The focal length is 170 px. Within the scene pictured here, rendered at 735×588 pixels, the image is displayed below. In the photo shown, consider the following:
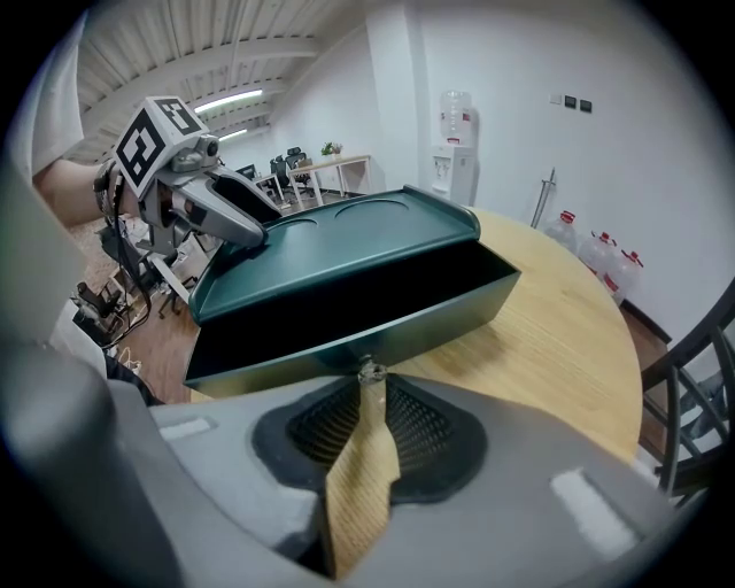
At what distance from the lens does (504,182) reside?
1100 millimetres

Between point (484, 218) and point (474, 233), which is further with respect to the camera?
point (484, 218)

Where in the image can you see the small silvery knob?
[368,370]

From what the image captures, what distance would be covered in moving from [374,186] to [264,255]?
2.654 m

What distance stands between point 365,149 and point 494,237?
2.555 meters

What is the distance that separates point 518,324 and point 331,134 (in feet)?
11.360

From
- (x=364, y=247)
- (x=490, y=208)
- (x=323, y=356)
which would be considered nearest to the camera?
(x=323, y=356)

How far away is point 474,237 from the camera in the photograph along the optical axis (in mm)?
135

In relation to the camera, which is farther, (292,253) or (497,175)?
(497,175)

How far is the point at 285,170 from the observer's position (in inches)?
143.45

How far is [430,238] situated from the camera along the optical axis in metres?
0.128

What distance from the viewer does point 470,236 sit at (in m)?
0.133

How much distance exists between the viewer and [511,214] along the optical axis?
1214 millimetres

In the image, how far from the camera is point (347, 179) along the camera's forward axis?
2668 mm

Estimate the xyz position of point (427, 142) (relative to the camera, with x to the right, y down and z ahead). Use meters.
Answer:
(0.495, -1.433, 1.304)

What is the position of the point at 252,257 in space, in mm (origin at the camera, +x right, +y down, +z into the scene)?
(-115, -32, 138)

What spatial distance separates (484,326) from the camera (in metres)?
0.152

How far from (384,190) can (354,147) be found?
816mm
